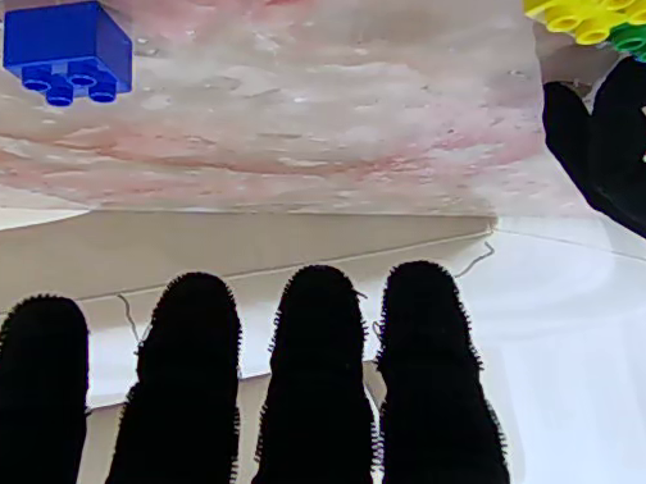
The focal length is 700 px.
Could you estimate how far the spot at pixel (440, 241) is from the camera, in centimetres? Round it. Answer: 62 cm.
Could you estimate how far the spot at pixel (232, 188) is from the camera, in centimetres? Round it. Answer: 48 cm.
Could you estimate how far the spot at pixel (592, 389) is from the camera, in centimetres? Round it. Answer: 70 cm.
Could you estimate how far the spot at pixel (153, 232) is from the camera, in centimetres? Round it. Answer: 54 cm.
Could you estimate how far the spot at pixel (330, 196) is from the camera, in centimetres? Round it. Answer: 52 cm.
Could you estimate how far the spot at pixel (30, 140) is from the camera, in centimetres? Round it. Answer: 35 cm.
